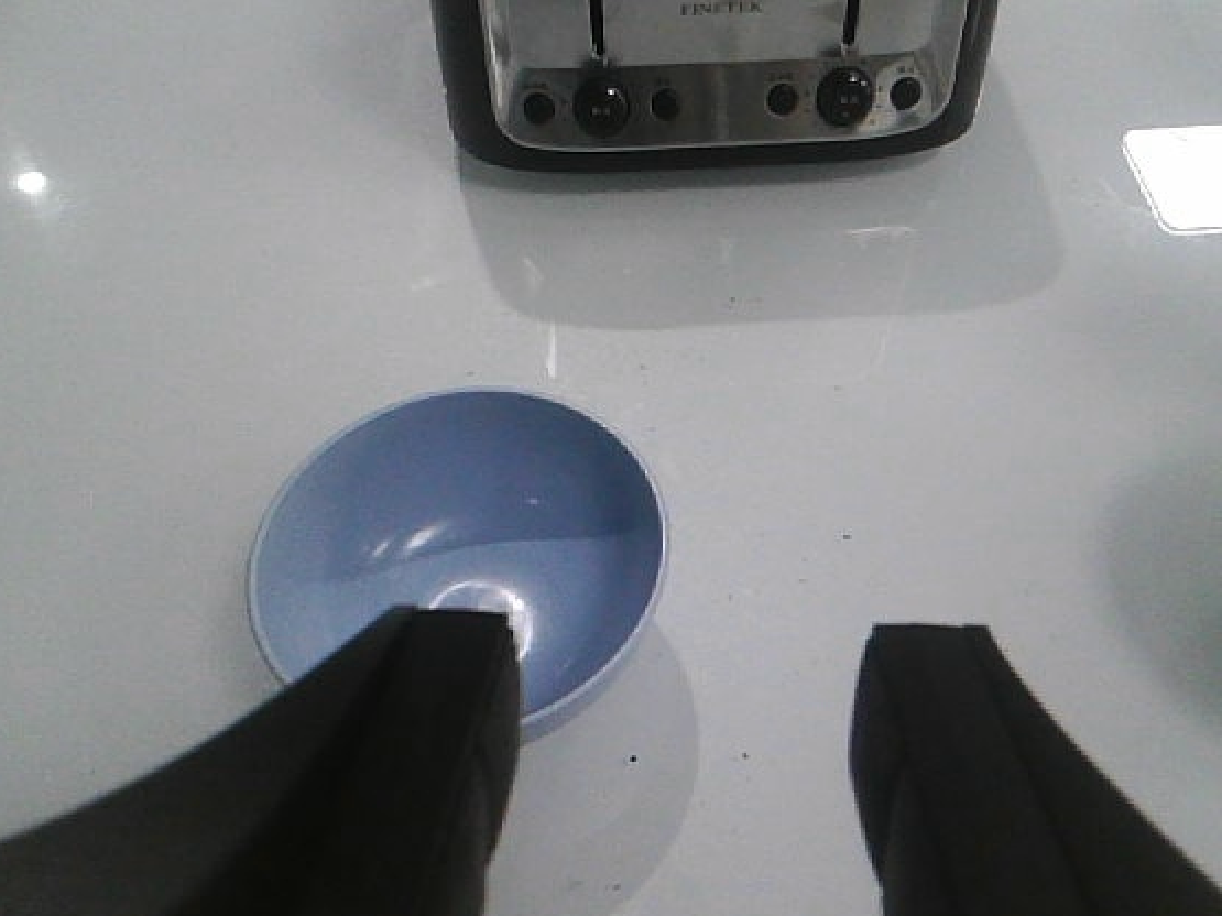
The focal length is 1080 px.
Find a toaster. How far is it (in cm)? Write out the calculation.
Location: (577, 62)
Edges: (441, 66), (983, 66)
Apparent size = 983 - 441 = 542 px
Actual size ≈ 25.4 cm
Depth = focal length · actual size / apparent size = 1080 · 25.4 / 542 = 50.6 cm
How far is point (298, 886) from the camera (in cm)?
8.0
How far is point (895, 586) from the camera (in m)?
0.41
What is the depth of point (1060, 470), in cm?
44.0
